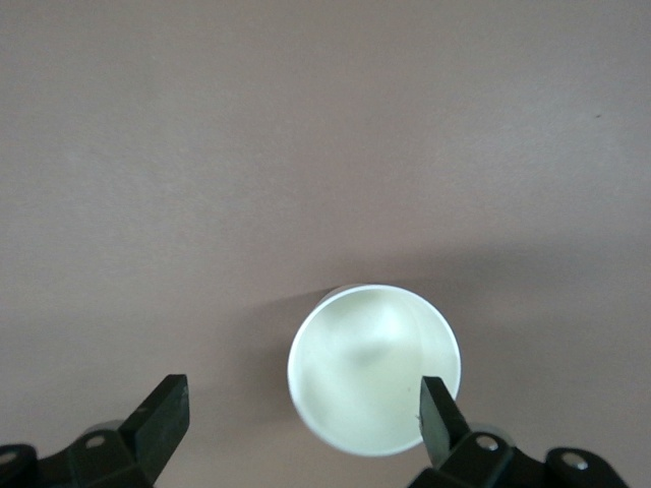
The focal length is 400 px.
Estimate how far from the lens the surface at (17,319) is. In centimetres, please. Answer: 24.8 cm
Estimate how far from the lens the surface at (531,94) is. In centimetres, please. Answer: 25.5 cm
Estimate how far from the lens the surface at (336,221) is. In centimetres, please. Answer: 25.3 cm
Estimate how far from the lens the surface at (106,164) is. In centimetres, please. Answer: 24.6 cm
